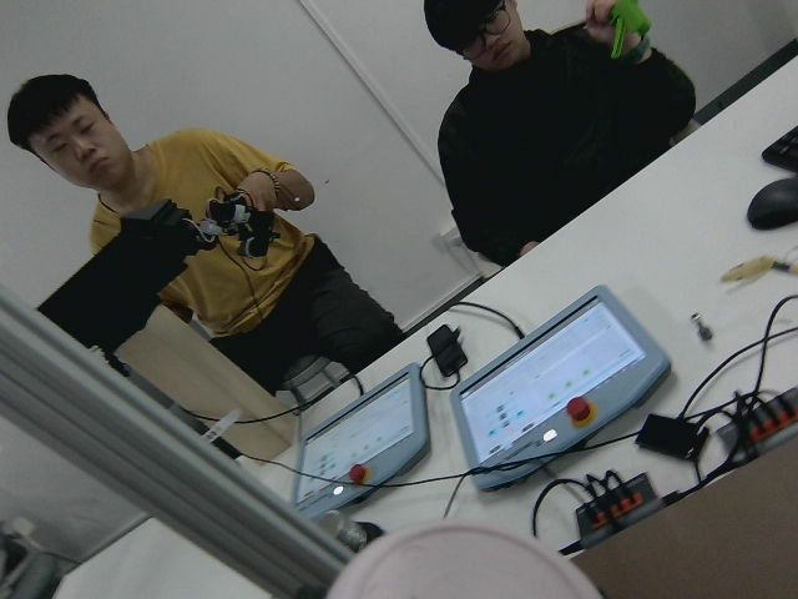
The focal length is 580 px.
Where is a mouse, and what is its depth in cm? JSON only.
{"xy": [774, 205], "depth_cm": 75.8}
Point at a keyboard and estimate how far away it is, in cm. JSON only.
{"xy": [771, 155], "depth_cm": 84.7}
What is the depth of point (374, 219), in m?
2.376
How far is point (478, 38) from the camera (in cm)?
130.3
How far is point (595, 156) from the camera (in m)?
1.285
